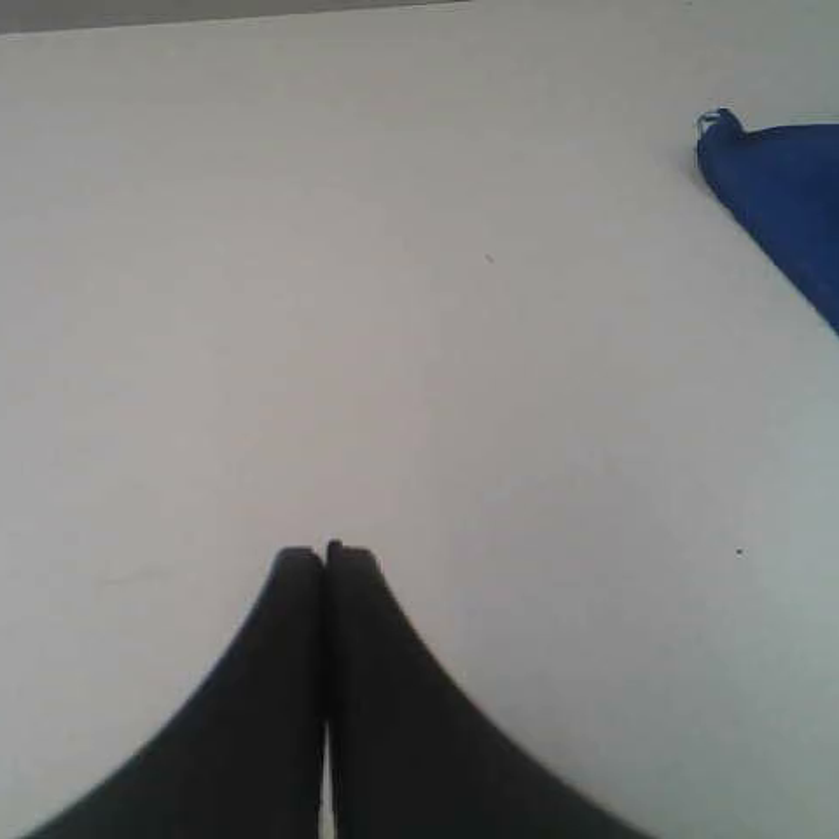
Prompt: Which side of the fingers is the blue towel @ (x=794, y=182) on, and how far over?
Response: Right by 23.8cm.

Prompt: Still short of the blue towel after the jaws advance 20cm straight ahead? Write 1 for yes and 0 for no.
Response: 1

Prompt: My camera shows the blue towel; should I move up or down in this frame to point straight at it?
Response: Up.

